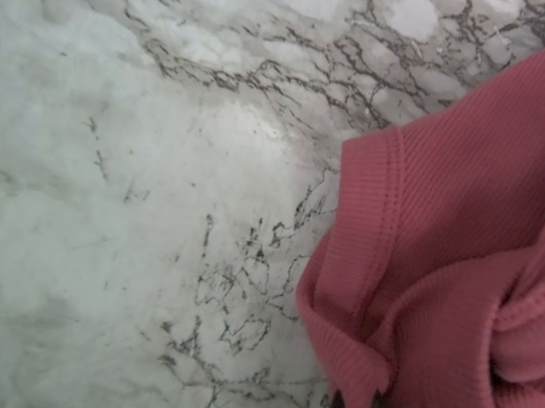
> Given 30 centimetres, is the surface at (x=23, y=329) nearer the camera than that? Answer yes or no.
Yes
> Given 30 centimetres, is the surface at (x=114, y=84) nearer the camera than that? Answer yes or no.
Yes
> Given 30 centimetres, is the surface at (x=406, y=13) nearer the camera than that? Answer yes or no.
Yes
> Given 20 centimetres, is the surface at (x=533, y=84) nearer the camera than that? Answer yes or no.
Yes
